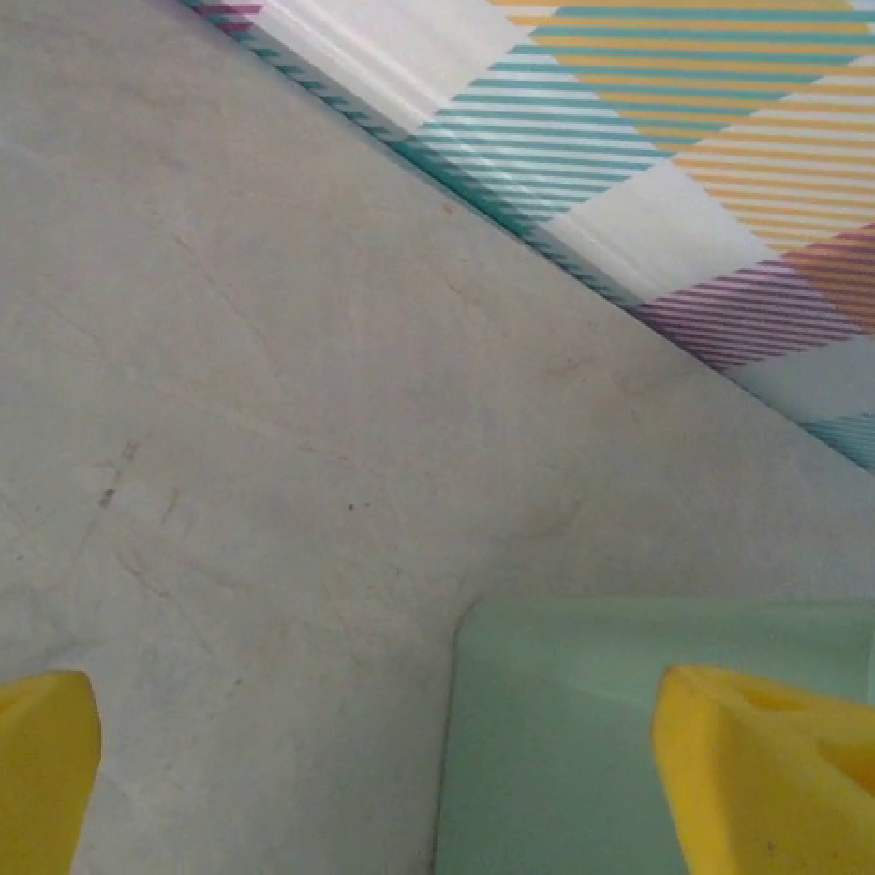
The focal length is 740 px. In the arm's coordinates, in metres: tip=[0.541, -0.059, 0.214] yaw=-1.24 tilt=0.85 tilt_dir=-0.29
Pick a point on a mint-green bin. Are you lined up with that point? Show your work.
Mint-green bin: at (551, 789)
Going straight down, the gripper lands at: (62, 628)
Error right in the picture ~ 0.152 m
Error up in the picture ~ -0.056 m
Picture right, in the arm's axes = (cos(yaw), sin(yaw)) = (cos(-1.24), sin(-1.24)) = (0.325, -0.946)
Picture up, in the arm's axes = (-sin(yaw), cos(yaw)) = (0.946, 0.325)
Move = error right * picture right + error up * picture up = 0.152 * (0.325, -0.946) + (-0.056) * (0.946, 0.325) = (-0.004, -0.162) m
New position = tip + move = (0.541, -0.059) + (-0.004, -0.162) = (0.537, -0.221) m
Length of the move = sqrt((-0.004)**2 + (-0.162)**2) = 0.162 m
Lined up (within 0.02 m)? 0.162 >= 0.02, so no
